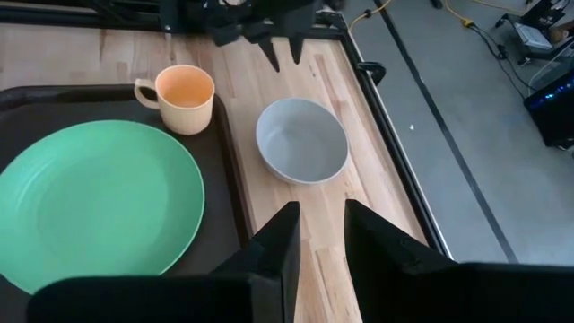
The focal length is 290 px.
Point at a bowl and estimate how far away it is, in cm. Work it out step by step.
Location: (301, 140)
Endpoints: (302, 99), (302, 183)
Size in the image = 183 - 99 = 84 px
Real size ~ 15.8 cm
Distance = focal length * real size / size in the image = 290 * 15.8 / 84 = 54.5 cm
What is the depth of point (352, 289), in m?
0.481
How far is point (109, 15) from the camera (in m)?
0.551
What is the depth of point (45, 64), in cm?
49.4
